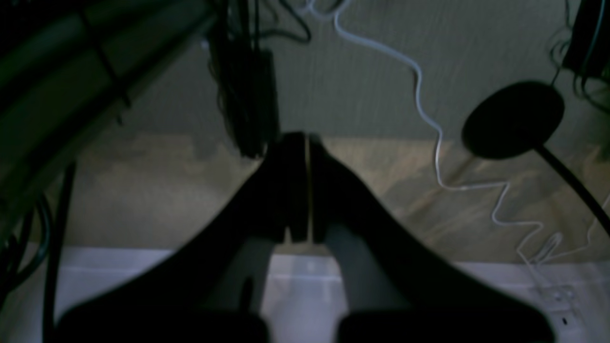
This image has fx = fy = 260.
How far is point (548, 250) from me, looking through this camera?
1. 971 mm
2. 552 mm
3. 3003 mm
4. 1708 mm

1.

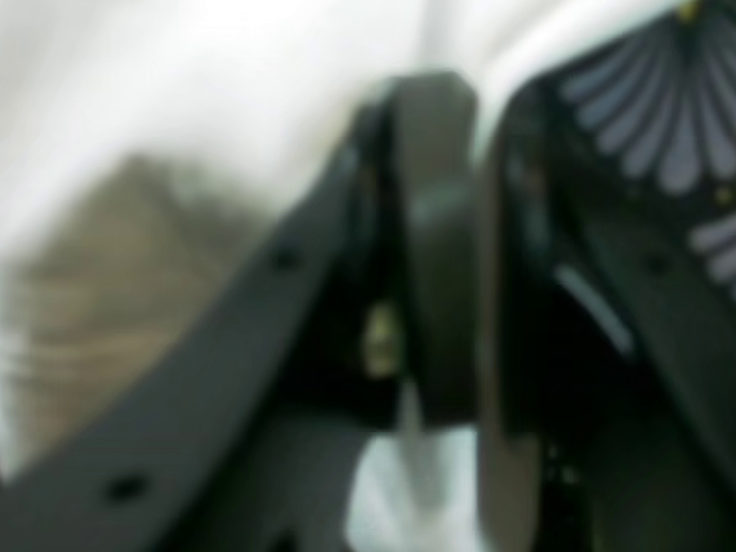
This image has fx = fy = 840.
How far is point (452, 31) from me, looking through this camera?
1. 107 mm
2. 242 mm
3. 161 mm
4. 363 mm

1.

